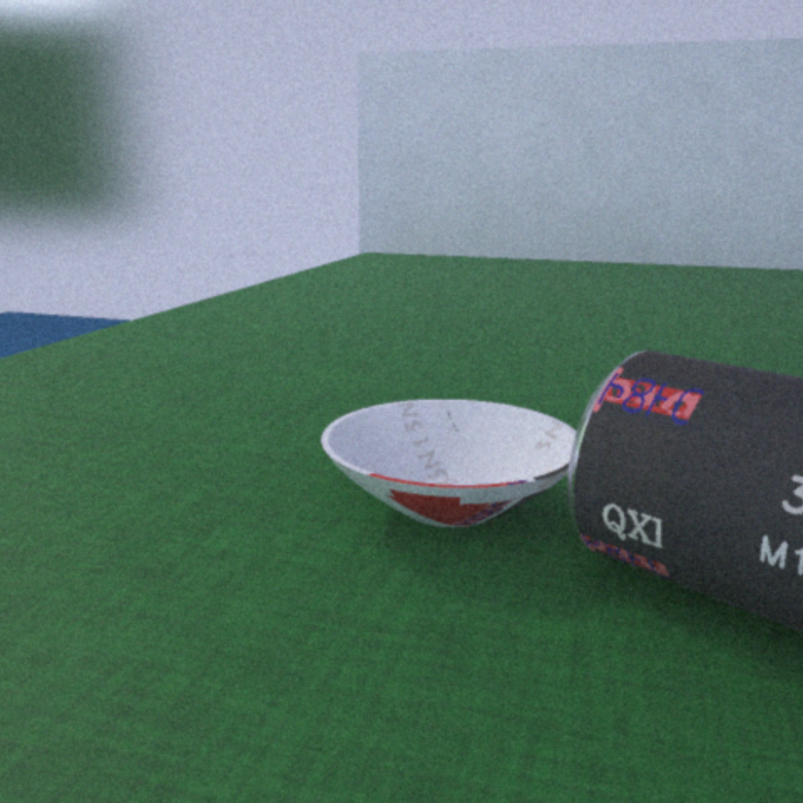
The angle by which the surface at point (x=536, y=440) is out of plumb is 44 degrees.
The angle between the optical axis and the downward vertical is 73 degrees.
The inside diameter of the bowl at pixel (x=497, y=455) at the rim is 0.099 metres.
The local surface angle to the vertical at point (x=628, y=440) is 27 degrees.
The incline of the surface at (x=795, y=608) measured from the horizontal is 60 degrees.
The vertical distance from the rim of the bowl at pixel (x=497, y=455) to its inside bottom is 0.026 metres.
